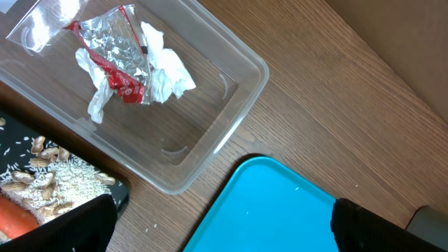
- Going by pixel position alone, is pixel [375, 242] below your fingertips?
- yes
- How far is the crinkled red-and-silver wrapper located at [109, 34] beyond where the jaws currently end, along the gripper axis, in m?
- about 0.221 meters
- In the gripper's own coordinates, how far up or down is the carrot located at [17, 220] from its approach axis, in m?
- 0.160 meters down
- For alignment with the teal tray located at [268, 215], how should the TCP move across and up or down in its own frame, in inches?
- 2.8 inches right, 8.6 inches down
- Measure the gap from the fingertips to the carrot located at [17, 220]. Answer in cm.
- about 33.3 centimeters
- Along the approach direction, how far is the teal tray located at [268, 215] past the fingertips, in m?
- about 0.194 meters
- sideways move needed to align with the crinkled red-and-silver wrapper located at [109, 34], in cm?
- 13.9 centimeters left
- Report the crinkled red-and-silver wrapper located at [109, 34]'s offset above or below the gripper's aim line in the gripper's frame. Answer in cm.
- 5.2 centimeters up
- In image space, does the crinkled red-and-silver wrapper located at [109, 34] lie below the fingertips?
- no
